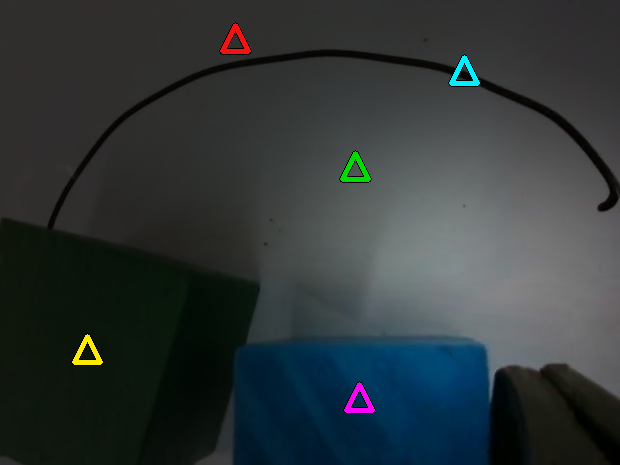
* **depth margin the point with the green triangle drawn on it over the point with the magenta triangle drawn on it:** 5.7 centimetres
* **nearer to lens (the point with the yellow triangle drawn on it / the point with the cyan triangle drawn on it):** The point with the yellow triangle drawn on it
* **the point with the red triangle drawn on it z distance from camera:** 17.7 centimetres
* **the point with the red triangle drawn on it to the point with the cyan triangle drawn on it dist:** 6.8 centimetres
